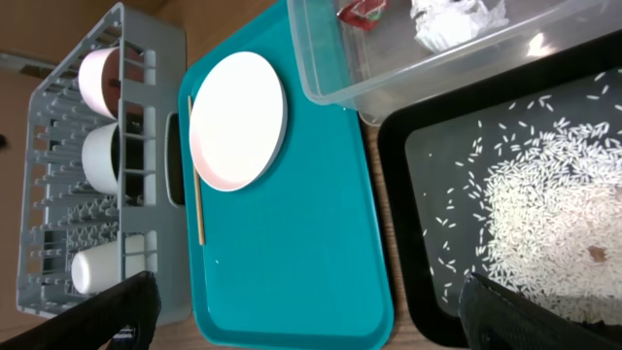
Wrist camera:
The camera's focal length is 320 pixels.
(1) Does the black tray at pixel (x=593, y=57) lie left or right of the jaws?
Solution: right
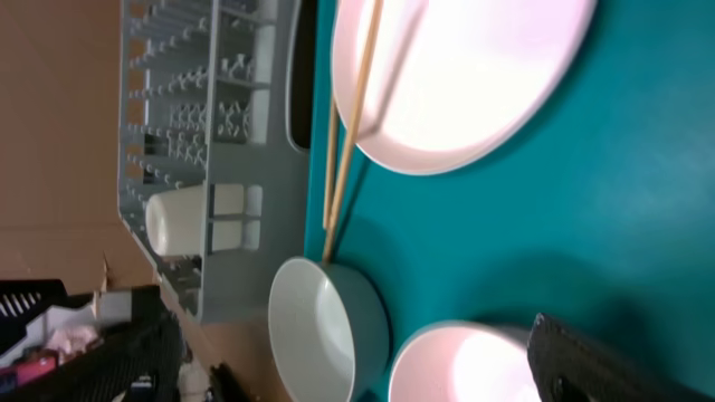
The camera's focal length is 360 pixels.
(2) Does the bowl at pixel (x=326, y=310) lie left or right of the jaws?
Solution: left
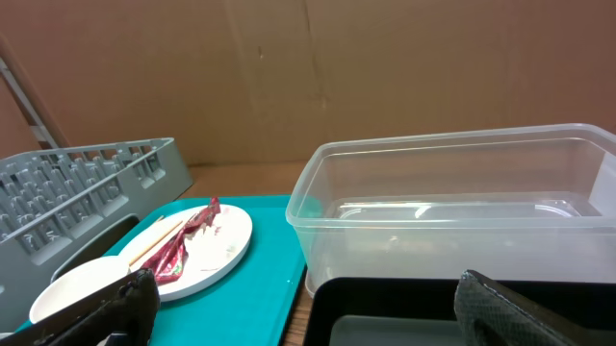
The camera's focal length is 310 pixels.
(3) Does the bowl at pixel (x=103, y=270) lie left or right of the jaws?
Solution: left
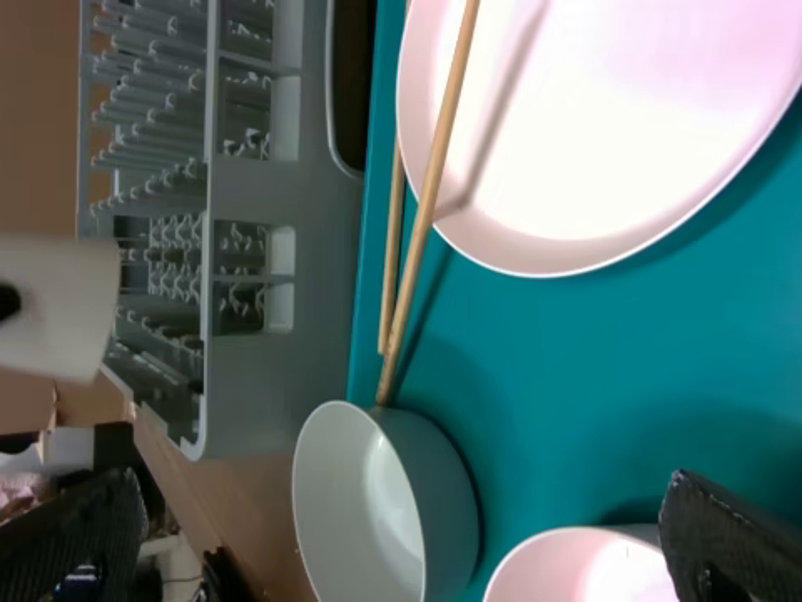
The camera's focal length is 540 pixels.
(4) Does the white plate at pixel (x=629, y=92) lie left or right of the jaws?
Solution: right
